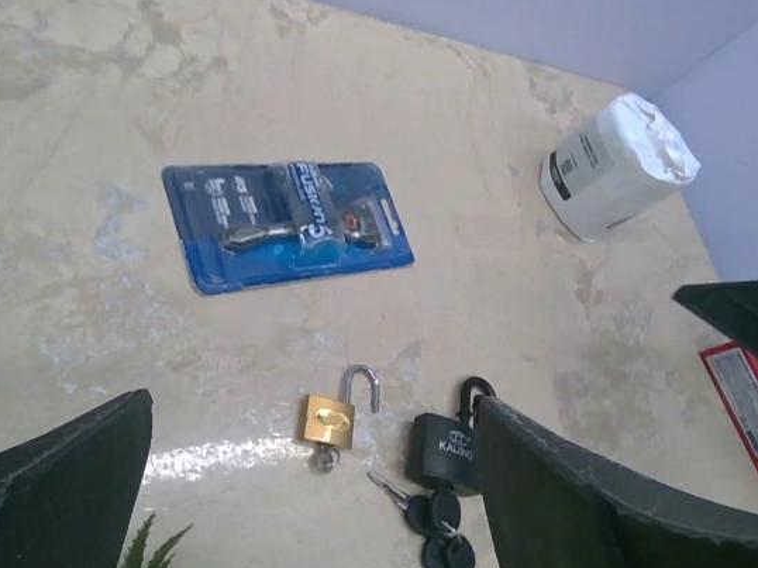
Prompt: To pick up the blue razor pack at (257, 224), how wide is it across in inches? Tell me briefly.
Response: roughly 3.5 in

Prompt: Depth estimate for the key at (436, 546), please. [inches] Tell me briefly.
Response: I'd estimate 15.0 in.

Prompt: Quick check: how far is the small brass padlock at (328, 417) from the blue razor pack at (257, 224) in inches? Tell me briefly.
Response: About 5.9 in.

